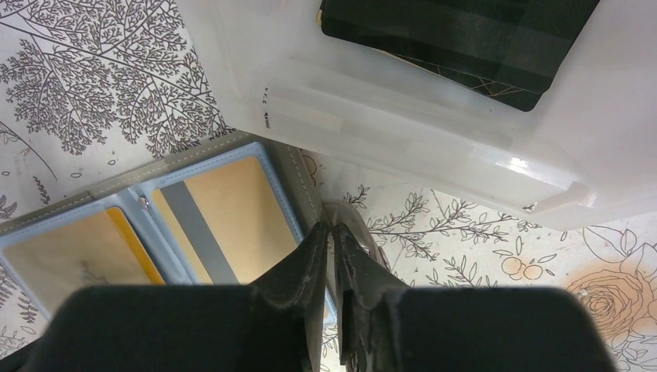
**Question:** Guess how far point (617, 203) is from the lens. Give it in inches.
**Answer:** Approx. 5.5 in

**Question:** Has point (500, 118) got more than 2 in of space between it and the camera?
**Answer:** Yes

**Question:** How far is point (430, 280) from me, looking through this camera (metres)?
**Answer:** Approx. 0.160 m

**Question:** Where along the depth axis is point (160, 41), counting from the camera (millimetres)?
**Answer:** Approx. 133 mm

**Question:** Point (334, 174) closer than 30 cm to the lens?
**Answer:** Yes

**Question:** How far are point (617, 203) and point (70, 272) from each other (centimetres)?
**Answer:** Approx. 26.2 cm

